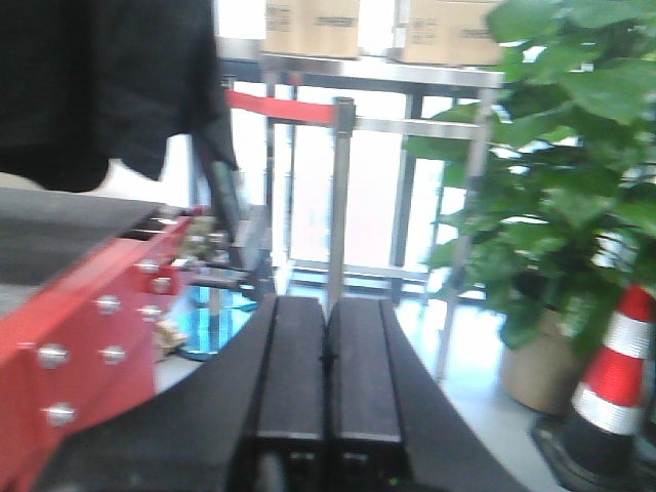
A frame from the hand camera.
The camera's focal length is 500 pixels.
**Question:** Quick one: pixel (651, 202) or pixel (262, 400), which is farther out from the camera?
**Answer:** pixel (651, 202)

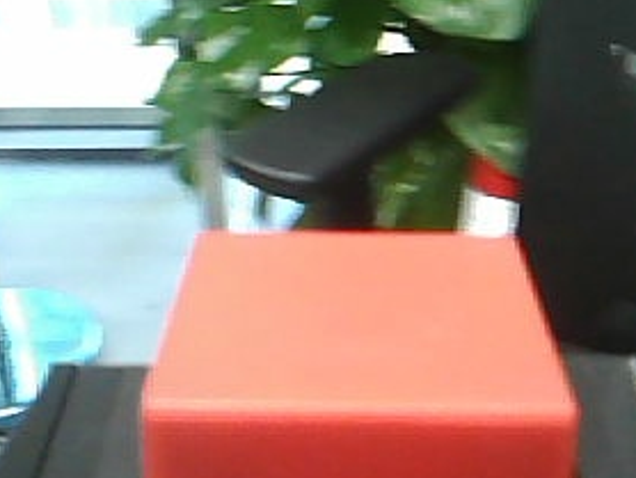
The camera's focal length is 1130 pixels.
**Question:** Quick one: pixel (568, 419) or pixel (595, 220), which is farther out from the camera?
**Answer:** pixel (595, 220)

